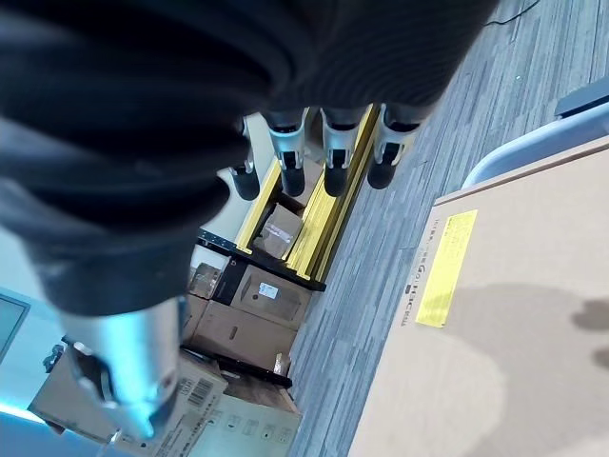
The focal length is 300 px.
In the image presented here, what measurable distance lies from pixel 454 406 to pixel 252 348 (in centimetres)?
144.8

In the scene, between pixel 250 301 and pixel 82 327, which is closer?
pixel 82 327

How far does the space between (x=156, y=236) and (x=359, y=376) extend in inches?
41.50

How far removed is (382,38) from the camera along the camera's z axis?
0.07 m

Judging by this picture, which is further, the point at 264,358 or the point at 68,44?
the point at 264,358

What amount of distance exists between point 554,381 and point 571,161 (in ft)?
0.47

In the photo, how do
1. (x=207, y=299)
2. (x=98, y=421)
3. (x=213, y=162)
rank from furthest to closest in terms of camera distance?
1. (x=207, y=299)
2. (x=98, y=421)
3. (x=213, y=162)

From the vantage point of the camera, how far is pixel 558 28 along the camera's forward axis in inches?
33.52

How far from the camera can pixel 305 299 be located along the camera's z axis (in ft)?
5.49

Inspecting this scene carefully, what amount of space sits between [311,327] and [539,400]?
129.1 cm

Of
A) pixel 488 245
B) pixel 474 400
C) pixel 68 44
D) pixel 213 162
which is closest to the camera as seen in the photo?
pixel 68 44

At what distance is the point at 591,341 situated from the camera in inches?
5.76

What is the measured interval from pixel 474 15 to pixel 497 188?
8.68 inches

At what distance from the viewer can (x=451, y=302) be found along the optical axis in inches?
9.47

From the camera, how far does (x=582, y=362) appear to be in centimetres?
14.6

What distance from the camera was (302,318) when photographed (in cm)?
153.6

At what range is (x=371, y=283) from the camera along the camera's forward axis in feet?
3.67

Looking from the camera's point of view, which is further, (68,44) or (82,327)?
(82,327)

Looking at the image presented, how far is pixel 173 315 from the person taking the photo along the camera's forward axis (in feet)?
0.25

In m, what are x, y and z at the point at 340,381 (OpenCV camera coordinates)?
(0.185, 0.480, 1.056)

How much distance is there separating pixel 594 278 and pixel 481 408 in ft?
0.32

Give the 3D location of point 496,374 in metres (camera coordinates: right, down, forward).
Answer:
(0.128, 0.079, 0.183)

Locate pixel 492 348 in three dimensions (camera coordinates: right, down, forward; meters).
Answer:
(0.132, 0.067, 0.193)
